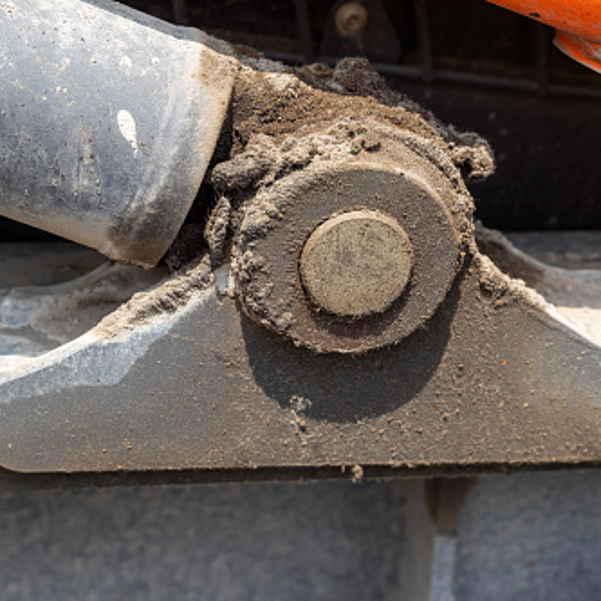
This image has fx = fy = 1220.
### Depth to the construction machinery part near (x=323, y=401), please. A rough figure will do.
That's 62 centimetres.

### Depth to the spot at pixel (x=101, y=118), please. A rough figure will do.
That's 57 centimetres.

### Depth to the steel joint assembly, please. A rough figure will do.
That's 58 centimetres.

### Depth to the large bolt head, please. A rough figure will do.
That's 58 centimetres.

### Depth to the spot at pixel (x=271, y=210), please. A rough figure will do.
That's 58 centimetres.

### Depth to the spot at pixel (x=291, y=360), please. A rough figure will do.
That's 61 centimetres.

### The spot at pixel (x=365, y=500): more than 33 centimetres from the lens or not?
yes

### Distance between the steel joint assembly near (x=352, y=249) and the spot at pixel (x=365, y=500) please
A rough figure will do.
I'd say 28 centimetres.

